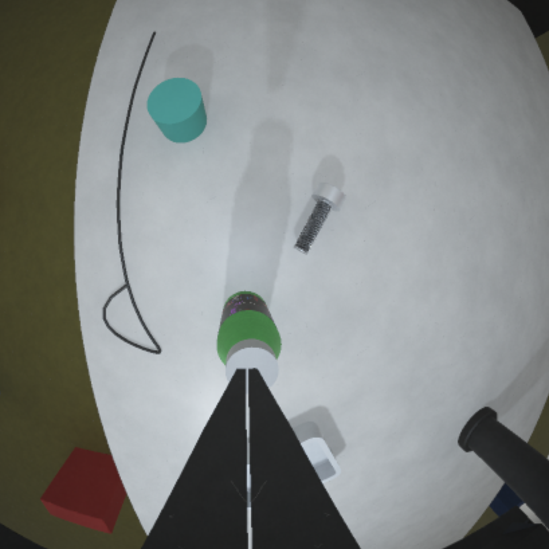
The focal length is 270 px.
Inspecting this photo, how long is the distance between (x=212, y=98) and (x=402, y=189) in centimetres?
22.7

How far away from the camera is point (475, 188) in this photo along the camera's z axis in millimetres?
293

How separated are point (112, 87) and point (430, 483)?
0.794 metres

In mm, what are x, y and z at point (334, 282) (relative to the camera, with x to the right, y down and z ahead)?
(62, 8, 280)

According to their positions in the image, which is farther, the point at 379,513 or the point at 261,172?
the point at 379,513

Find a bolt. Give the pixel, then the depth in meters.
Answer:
(325, 203), 0.248 meters

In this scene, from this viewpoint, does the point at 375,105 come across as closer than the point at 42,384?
Yes

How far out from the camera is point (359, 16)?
9.58 inches

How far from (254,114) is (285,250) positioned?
0.144m

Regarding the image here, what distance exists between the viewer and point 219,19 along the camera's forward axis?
8.80 inches

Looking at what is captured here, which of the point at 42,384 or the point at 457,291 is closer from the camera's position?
the point at 457,291

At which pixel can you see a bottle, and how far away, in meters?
(251, 336), 0.162 meters

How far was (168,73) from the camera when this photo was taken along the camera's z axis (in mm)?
227

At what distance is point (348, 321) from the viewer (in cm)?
28.7

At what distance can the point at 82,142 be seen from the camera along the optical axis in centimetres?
22.4

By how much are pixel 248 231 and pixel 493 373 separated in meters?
0.455

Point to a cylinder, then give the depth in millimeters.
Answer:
(177, 109), 192 millimeters

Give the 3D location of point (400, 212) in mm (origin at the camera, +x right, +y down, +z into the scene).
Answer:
(142, -68, 281)

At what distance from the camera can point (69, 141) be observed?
0.879 metres

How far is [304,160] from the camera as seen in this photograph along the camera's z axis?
26.0 cm
